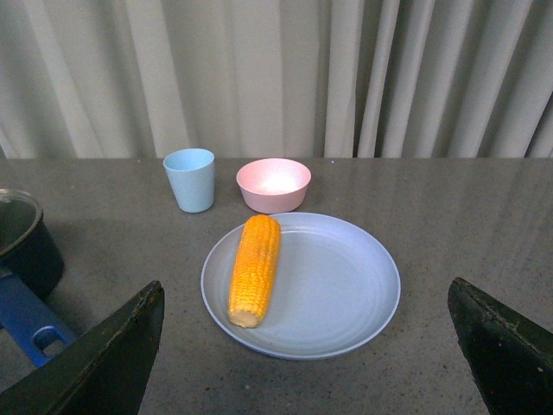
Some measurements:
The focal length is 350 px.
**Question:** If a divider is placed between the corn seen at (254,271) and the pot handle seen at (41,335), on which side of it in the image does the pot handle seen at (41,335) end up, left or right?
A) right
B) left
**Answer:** B) left

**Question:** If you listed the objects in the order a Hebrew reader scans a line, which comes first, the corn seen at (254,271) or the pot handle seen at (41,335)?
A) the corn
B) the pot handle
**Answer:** A) the corn

